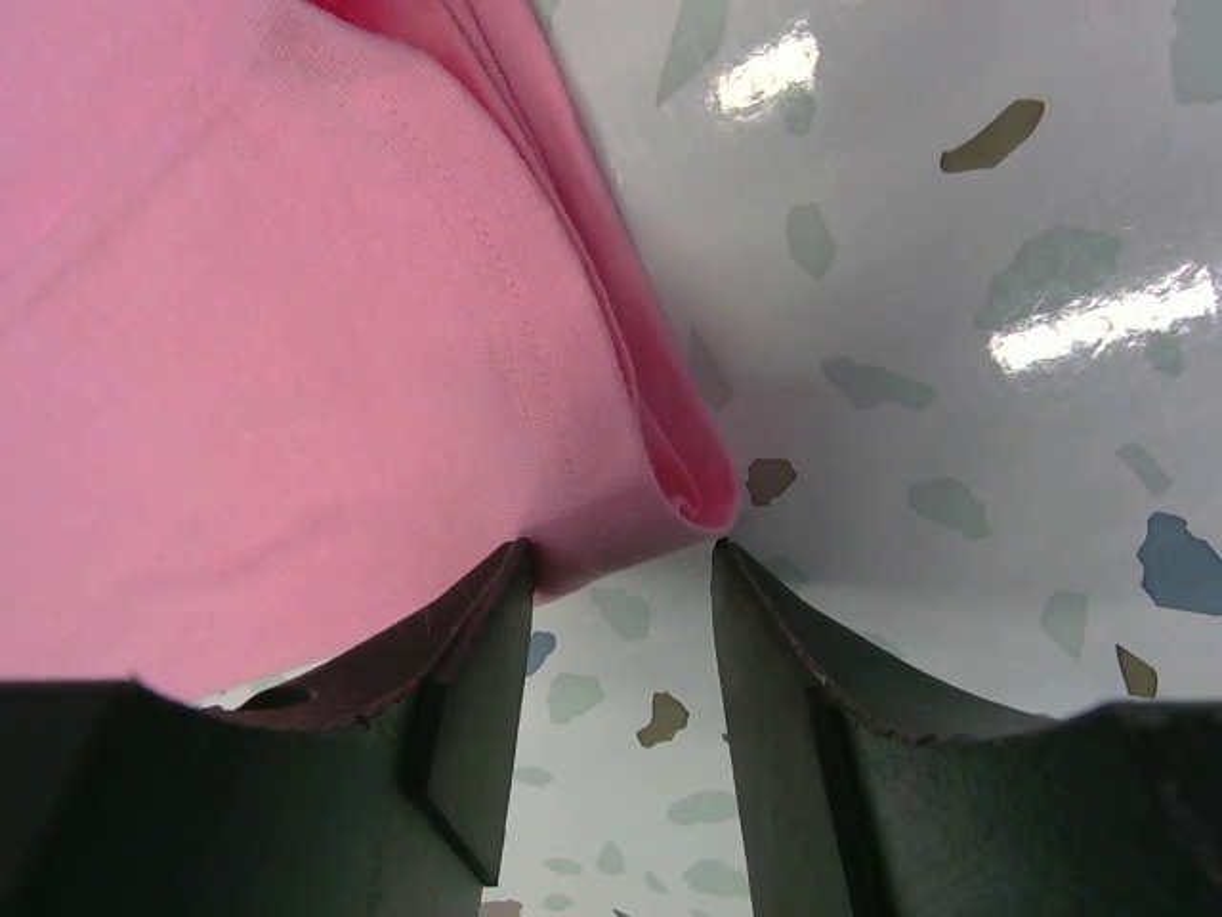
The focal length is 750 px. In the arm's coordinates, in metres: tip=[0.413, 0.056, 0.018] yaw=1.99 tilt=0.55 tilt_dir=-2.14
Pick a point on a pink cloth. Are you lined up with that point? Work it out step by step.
Pink cloth: pixel (337, 342)
Where the gripper would land: (619, 560)
Gap right in the image ≈ -0.062 m
Gap up in the image ≈ 0.038 m
Image right, in the arm's axes = (cos(yaw), sin(yaw)) = (cos(1.99), sin(1.99)) = (-0.407, 0.913)
Image up, in the arm's axes = (-sin(yaw), cos(yaw)) = (-0.913, -0.407)
Move = gap right × image right + gap up × image up = -0.062 × (-0.407, 0.913) + 0.038 × (-0.913, -0.407) = (-0.009, -0.072) m
Target = tip + move = (0.413, 0.056) + (-0.009, -0.072) = (0.404, -0.016) m
Distance to move = √((-0.009)² + (-0.072)²) = 0.073 m
Lined up (within 0.02 m)? 0.073 ≥ 0.02, so no
